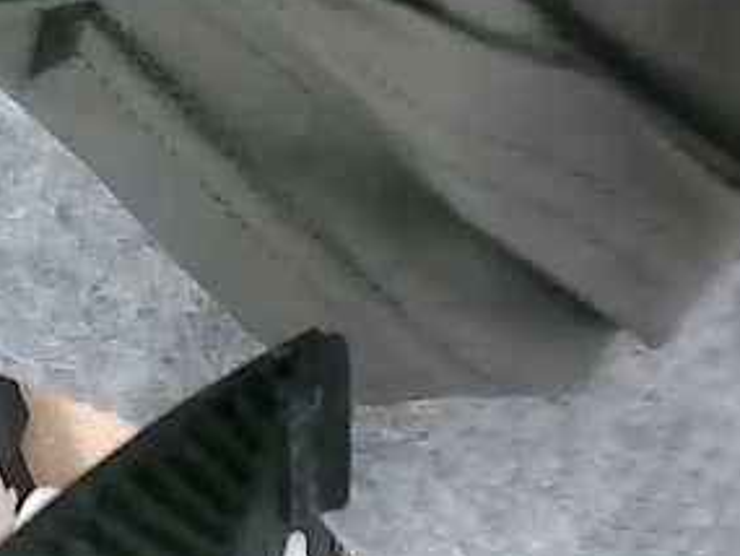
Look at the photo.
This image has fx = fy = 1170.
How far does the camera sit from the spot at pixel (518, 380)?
17.1 cm
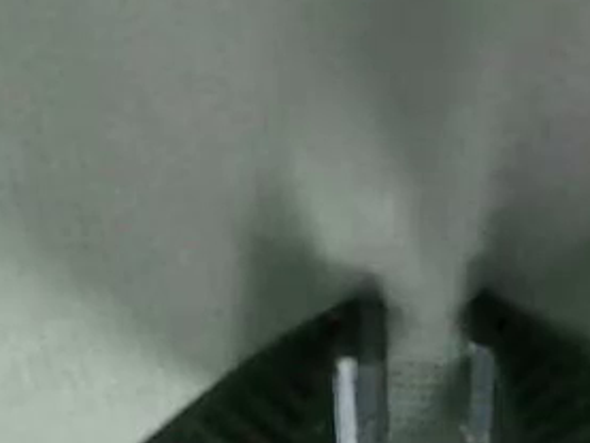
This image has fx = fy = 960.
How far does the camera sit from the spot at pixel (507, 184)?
10.5 cm
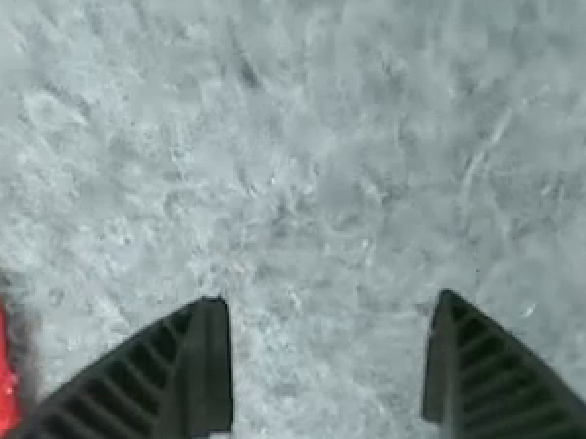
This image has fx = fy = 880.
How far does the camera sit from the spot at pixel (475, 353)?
11.6 cm
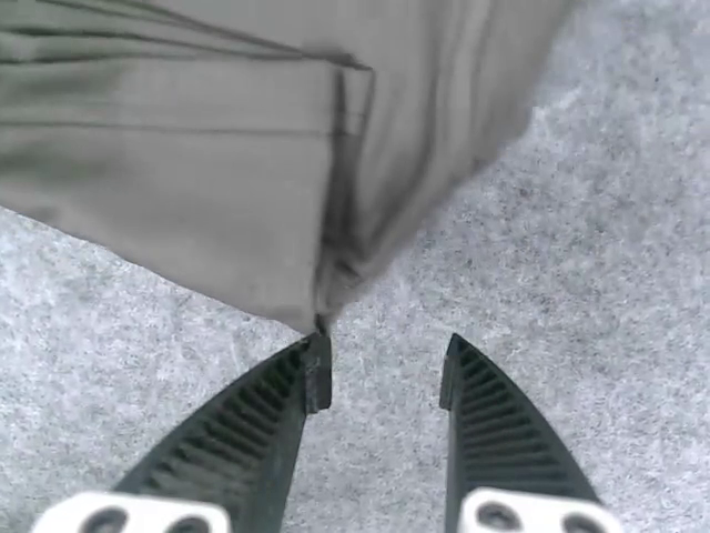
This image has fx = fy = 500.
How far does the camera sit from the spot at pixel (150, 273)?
16.7 cm
